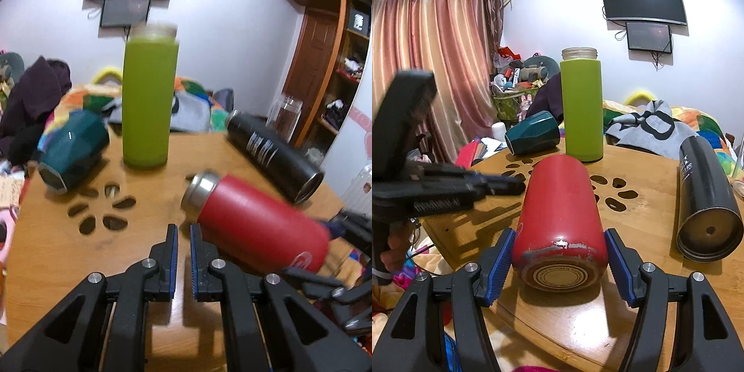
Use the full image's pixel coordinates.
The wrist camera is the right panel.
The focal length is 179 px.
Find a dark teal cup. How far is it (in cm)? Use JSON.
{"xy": [533, 135], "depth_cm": 30.3}
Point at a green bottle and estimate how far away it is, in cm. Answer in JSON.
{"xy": [582, 106], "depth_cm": 23.9}
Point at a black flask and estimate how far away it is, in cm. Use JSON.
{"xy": [706, 193], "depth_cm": 10.9}
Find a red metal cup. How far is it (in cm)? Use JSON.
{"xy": [559, 216], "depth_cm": 10.1}
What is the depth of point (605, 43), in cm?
124.7
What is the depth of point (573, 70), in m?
0.210
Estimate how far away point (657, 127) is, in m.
0.452
